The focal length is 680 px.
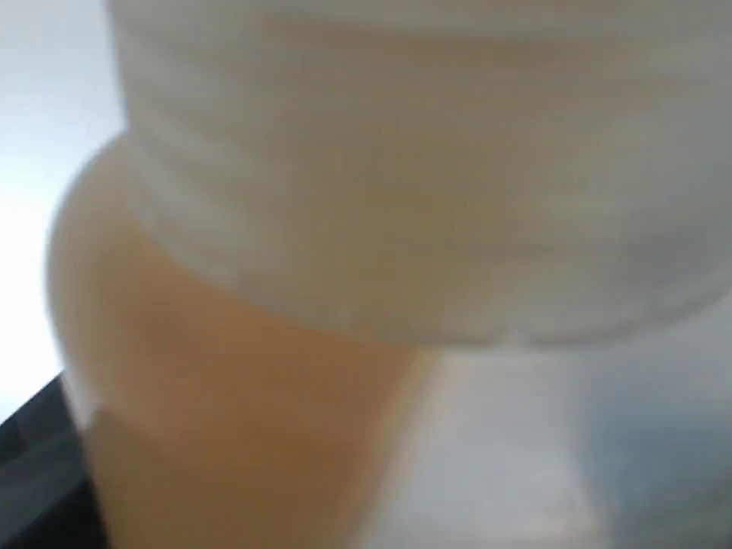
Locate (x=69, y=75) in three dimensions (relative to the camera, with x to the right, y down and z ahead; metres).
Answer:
(-0.129, -0.087, 0.305)

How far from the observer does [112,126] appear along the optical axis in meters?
0.35

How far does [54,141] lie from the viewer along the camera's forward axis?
1.046 feet

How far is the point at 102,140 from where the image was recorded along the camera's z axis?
0.34 m

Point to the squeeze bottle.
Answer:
(441, 267)

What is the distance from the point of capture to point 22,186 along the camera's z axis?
0.32m

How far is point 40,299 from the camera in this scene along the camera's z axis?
37.4 centimetres

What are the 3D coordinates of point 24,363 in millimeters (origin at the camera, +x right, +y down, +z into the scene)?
(-190, 49, 393)

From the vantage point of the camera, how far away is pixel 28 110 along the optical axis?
0.30 metres

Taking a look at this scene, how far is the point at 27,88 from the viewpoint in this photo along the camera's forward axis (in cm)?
28.9

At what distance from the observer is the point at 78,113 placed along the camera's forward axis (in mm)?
321
